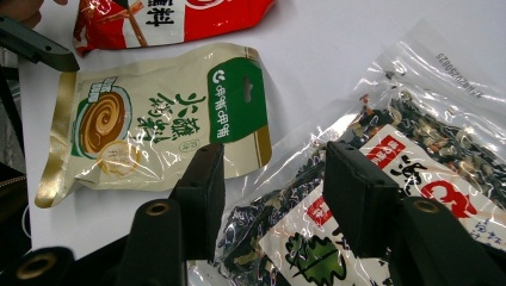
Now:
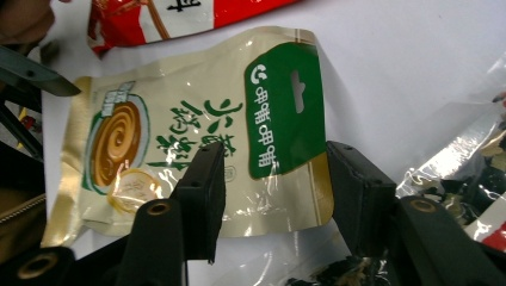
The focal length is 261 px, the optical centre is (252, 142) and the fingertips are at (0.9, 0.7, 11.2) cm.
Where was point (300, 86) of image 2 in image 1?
[249, 86]
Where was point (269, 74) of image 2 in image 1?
[226, 77]
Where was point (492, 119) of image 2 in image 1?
[357, 108]
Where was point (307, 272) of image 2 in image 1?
[248, 200]
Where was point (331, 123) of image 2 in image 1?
[268, 110]
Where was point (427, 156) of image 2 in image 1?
[323, 129]
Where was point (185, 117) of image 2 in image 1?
[160, 105]
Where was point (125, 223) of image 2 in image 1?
[111, 183]
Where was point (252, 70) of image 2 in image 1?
[213, 73]
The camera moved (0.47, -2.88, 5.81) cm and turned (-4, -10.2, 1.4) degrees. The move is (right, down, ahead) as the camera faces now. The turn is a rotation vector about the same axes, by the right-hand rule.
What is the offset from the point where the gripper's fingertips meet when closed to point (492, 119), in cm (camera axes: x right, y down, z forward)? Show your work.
In image 1: (357, 108)
Lens distortion: small
With the camera's turn undone = (357, 108) rotated by (4, 10.2, -1.4) degrees = (416, 82)
Shift in x = 416 - 492 = -76 px
Pixels from centre = 416 - 252 = 164 px
Depth = (focal length * move right - pixels from centre * move ahead) / shift = (261 * 0.47 - 164 * 5.81) / (-76) = (122.67 - 952.84) / (-76) = -830.17 / (-76) = 10.9 cm
Right of the camera = (x - centre x) * depth / focal length = (492 - 252) * 10.9 / 261 = 10.0 cm
Down from the camera = (y - centre y) * depth / focal length = (119 - 142) * 10.9 / 261 = -1.0 cm
From the fingertips = (right, down, depth) - fingertips = (10.0, -1.0, 10.9) - (0.9, 0.7, 11.2) = (9.1, -1.7, -0.3) cm
Would the fingertips close on that exact spot? no
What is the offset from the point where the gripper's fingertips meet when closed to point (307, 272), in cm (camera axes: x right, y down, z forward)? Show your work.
In image 1: (248, 200)
Lens distortion: small
With the camera's turn undone = (248, 200) rotated by (4, 10.2, -1.4) degrees = (296, 181)
Shift in y = 181 - 272 = -91 px
Pixels from centre = 181 - 142 = 39 px
Depth = (focal length * move down - pixels from centre * move ahead) / shift = (261 * (-2.88) - 39 * 5.81) / (-91) = (-751.68 - 226.59) / (-91) = -978.27 / (-91) = 10.8 cm
Right of the camera = (x - centre x) * depth / focal length = (307 - 252) * 10.8 / 261 = 2.3 cm
Down from the camera = (y - centre y) * depth / focal length = (272 - 142) * 10.8 / 261 = 5.4 cm
From the fingertips = (right, down, depth) - fingertips = (2.3, 5.4, 10.8) - (0.9, 0.7, 11.2) = (1.4, 4.7, -0.4) cm
Would the fingertips close on that exact spot? no
